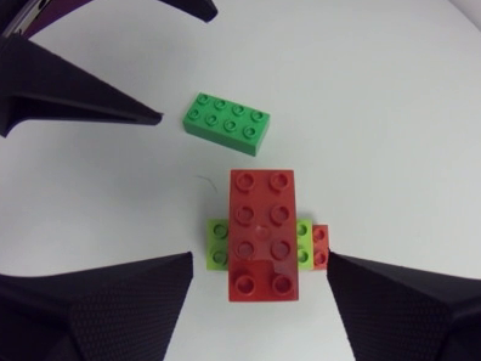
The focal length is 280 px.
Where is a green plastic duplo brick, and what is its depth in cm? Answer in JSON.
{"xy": [307, 249], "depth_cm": 16.3}
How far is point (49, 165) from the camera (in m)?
0.209
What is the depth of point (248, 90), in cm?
24.5
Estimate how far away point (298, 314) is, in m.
0.182
